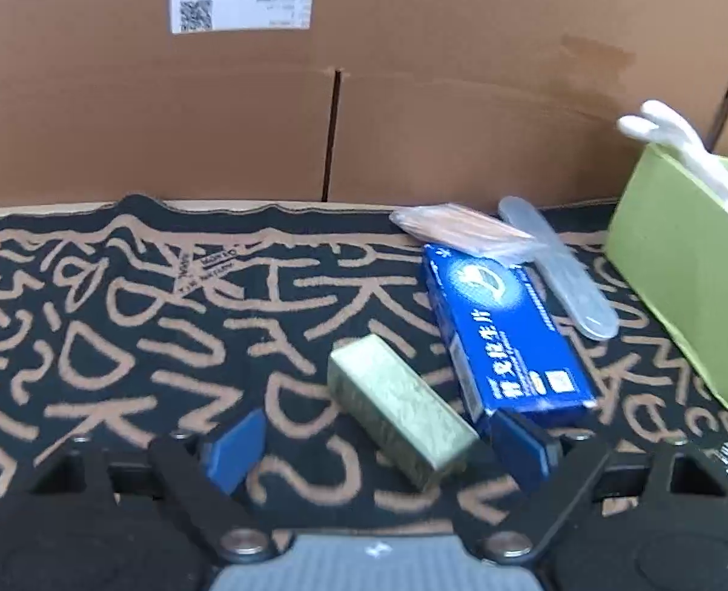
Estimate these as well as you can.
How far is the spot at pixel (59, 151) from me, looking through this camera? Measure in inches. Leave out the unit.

9.4

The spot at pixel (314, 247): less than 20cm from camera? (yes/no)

No

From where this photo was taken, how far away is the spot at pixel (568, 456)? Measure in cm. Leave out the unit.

8.6

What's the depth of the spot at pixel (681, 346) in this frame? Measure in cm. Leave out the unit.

23.0

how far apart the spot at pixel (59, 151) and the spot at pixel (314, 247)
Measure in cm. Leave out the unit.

18.8

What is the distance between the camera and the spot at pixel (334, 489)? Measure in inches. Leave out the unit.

6.0

